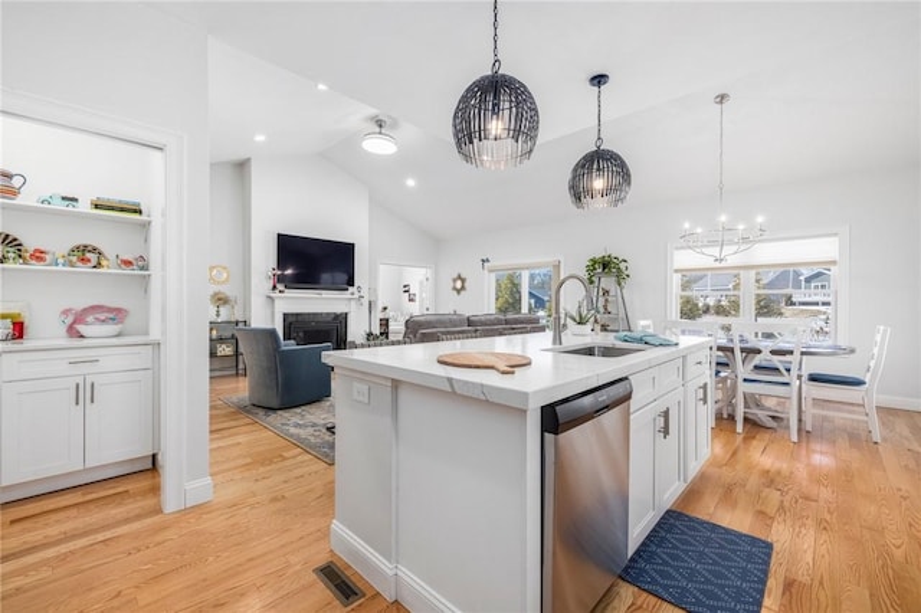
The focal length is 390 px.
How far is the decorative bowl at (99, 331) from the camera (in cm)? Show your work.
Edges: (75, 328), (122, 328)
Physical span ≈ 30.6 cm
Span in the image = 122 − 75 = 47 px
Distance from the camera = focal length × physical span ÷ span in the image = 390 × 30.6 ÷ 47 = 253.9 cm
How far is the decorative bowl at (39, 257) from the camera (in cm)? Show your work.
Edges: (24, 255), (55, 257)
Physical span ≈ 19.1 cm
Span in the image = √((55 − 24)² + (257 − 255)²) = 31 px
Distance from the camera = focal length × physical span ÷ span in the image = 390 × 19.1 ÷ 31 = 240.3 cm
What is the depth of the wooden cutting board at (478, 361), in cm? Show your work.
Edges: (437, 357), (530, 365)
Physical span ≈ 35.5 cm
Span in the image = √((530 − 437)² + (365 − 357)²) = 93 px
Distance from the camera = focal length × physical span ÷ span in the image = 390 × 35.5 ÷ 93 = 148.9 cm
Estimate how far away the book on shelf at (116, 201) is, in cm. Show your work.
Edges: (91, 200), (141, 202)
Physical span ≈ 33.3 cm
Span in the image = √((141 − 91)² + (202 − 200)²) = 50 px
Distance from the camera = focal length × physical span ÷ span in the image = 390 × 33.3 ÷ 50 = 259.7 cm
